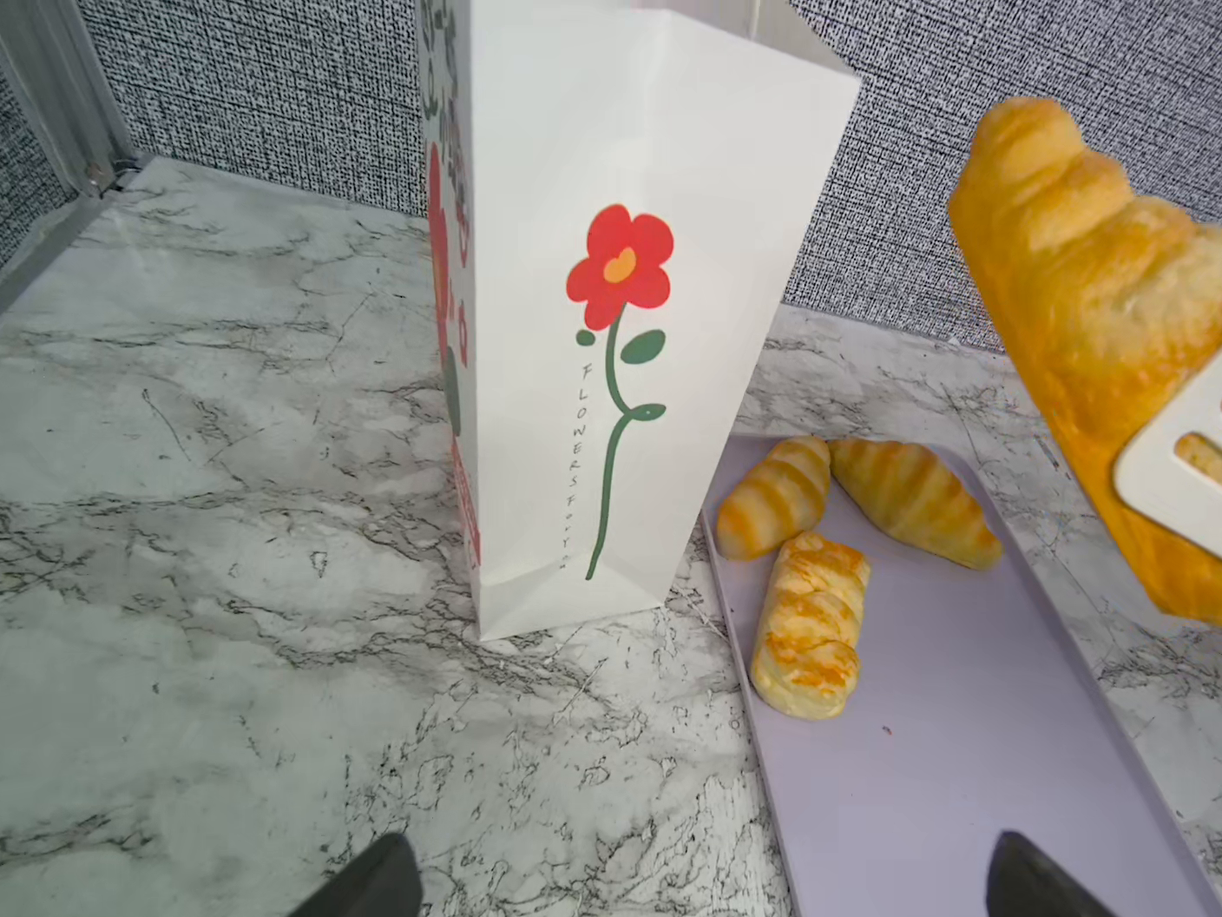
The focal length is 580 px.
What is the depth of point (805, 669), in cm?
31.5
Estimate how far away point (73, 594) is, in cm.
27.9
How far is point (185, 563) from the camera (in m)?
0.301
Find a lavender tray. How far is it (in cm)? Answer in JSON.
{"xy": [975, 742], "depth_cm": 37.1}
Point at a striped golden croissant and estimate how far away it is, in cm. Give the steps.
Location: (900, 482)
Opposite edges: (855, 439), (985, 569)
Size in pixels = √((985 − 855)² + (569 − 439)²) = 184 px
Physical size ≈ 13.6 cm
Distance from the camera = focal length × physical size / size in pixels = 580 × 13.6 / 184 = 42.9 cm
